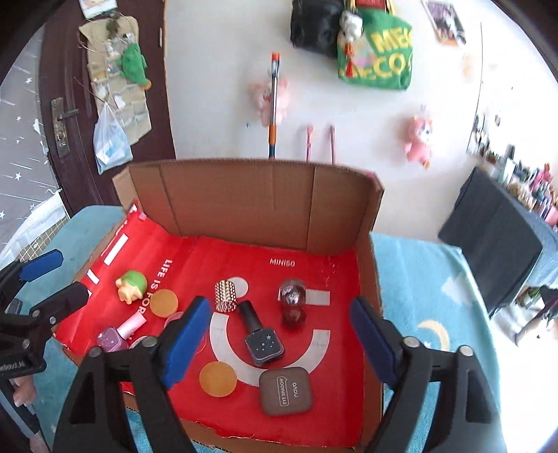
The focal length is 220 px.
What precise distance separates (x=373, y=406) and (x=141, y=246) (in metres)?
0.359

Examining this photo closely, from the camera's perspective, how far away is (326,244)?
29.5 centimetres

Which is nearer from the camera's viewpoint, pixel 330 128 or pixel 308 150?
pixel 330 128

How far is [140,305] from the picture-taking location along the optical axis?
0.237m

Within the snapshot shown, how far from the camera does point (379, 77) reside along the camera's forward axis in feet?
1.957

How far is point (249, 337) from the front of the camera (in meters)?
0.201

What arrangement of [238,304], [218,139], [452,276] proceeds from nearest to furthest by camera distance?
[238,304] < [452,276] < [218,139]

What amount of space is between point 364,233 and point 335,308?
0.098 meters

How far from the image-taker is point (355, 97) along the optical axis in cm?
78.8

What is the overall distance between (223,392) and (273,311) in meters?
0.116

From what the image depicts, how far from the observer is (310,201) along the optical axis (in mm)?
256

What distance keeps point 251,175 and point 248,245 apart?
0.117 metres

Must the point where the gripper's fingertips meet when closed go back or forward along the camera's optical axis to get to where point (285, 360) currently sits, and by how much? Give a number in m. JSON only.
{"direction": "forward", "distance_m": 0.072}

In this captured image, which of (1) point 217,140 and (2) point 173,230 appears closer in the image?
(2) point 173,230

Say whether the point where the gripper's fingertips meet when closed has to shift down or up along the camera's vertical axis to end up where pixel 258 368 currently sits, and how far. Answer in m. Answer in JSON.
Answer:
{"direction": "down", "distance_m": 0.095}

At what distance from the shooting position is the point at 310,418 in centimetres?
15.2

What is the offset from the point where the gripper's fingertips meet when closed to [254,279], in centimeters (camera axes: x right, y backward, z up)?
(-3.4, -15.1, -1.4)

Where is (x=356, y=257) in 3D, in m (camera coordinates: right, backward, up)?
(0.102, -0.271, -0.021)

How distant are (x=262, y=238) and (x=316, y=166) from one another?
0.136 meters

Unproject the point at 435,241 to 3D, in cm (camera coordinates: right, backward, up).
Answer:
(107.6, -119.6, 0.2)

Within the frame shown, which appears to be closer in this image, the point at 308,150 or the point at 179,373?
the point at 179,373

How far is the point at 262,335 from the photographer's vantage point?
0.663 ft

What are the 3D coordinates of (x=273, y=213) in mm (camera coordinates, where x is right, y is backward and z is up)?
(-9, -278, 38)

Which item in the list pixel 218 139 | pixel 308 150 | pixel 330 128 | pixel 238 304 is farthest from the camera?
pixel 218 139

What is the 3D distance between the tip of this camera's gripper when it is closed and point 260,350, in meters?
0.095

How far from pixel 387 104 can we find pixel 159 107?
1.232m

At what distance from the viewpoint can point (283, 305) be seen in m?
0.237
